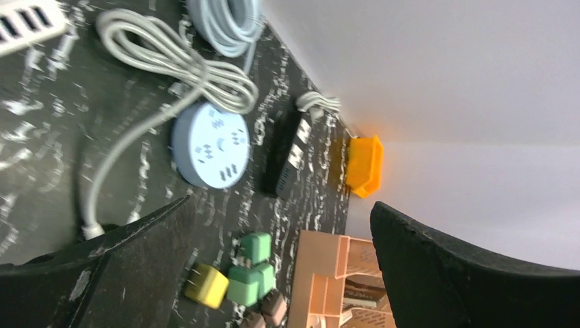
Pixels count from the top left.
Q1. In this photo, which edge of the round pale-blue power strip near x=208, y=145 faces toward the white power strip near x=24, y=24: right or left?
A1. Left.

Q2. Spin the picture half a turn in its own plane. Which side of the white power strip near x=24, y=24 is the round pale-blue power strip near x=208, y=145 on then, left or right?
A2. Left.

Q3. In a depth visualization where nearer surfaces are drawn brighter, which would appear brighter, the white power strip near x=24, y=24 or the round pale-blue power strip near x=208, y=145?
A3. The white power strip.

